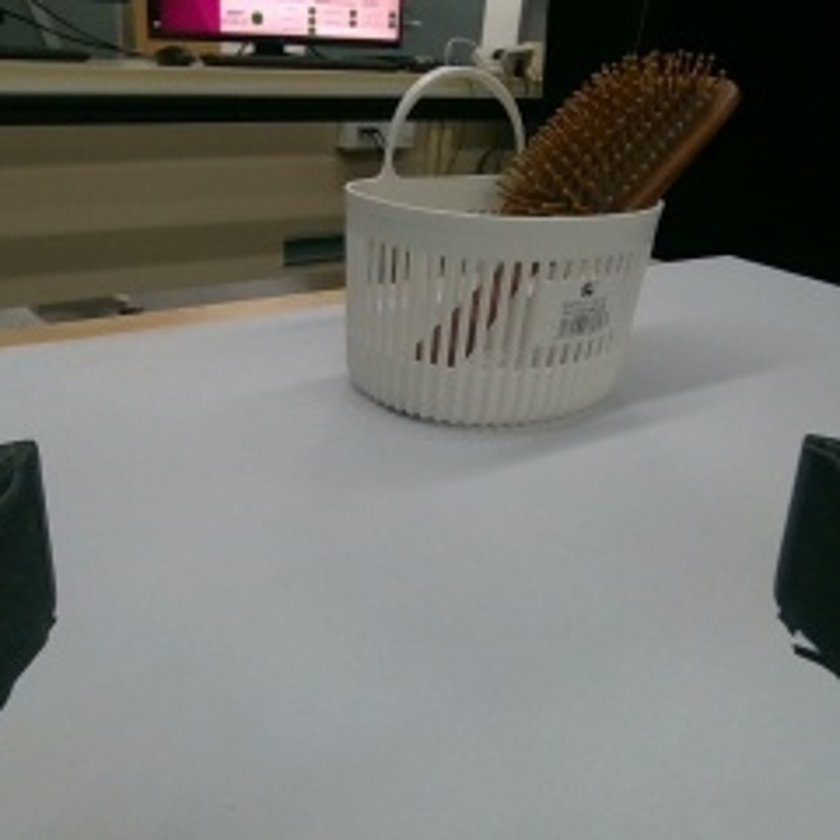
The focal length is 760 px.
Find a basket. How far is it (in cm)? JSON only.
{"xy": [488, 295], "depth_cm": 33.2}
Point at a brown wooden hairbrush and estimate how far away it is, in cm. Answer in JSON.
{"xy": [638, 120], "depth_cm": 38.7}
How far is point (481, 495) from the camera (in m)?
0.310
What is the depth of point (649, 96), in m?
0.390
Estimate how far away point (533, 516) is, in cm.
29.9
